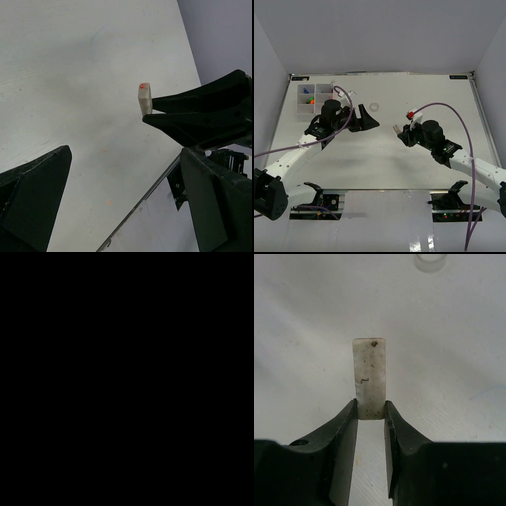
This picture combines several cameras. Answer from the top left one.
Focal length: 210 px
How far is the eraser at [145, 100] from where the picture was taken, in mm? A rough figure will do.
236mm

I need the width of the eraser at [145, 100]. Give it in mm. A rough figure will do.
16mm

